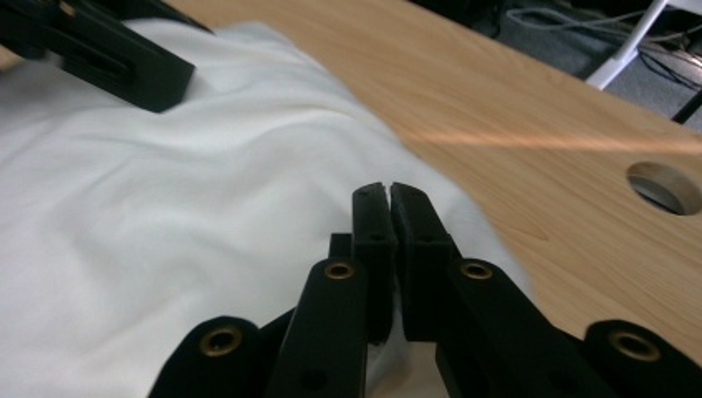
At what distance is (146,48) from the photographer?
0.591 feet

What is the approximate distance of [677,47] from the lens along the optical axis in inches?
61.65

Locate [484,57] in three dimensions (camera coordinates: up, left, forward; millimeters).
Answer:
(138, -130, 349)

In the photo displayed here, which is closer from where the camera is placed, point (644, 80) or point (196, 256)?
point (196, 256)

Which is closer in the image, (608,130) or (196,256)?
(196,256)

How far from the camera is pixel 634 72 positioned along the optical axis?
1475 millimetres

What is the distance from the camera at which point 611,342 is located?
0.175ft

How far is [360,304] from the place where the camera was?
0.062 m

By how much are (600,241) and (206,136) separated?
0.791ft

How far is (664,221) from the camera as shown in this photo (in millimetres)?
236

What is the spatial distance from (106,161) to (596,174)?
0.314 meters

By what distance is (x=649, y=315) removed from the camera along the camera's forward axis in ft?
0.643

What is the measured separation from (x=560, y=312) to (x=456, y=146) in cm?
13.1

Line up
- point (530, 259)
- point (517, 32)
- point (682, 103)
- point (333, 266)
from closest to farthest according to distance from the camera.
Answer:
point (333, 266)
point (530, 259)
point (682, 103)
point (517, 32)

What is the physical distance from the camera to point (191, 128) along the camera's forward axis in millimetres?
185

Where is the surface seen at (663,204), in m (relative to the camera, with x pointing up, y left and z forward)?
(-0.004, -0.216, 0.247)

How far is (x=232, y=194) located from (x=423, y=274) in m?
0.119

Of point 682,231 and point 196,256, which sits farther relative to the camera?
point 682,231

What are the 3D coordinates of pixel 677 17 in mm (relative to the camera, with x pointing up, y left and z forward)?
(758, -1372, 1504)

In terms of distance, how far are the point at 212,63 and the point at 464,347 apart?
19.1 centimetres

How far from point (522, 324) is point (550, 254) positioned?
186mm

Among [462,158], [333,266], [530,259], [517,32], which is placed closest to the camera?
[333,266]

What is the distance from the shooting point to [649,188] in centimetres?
25.5
